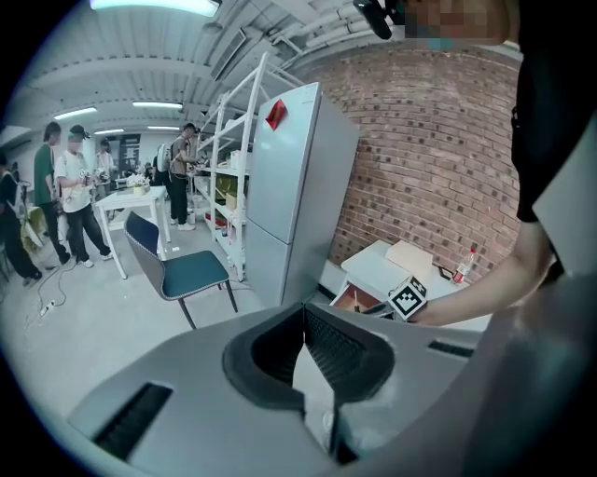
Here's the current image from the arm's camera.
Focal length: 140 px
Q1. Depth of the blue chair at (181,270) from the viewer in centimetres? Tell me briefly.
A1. Approximately 71.1 centimeters.

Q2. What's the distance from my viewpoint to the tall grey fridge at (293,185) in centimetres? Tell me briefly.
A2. 67.4 centimeters or so.

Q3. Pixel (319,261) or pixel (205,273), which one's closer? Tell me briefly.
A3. Pixel (205,273), I think.

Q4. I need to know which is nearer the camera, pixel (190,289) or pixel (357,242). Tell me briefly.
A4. The nearer one is pixel (190,289).

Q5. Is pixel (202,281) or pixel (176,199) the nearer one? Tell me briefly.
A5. The closer one is pixel (202,281).

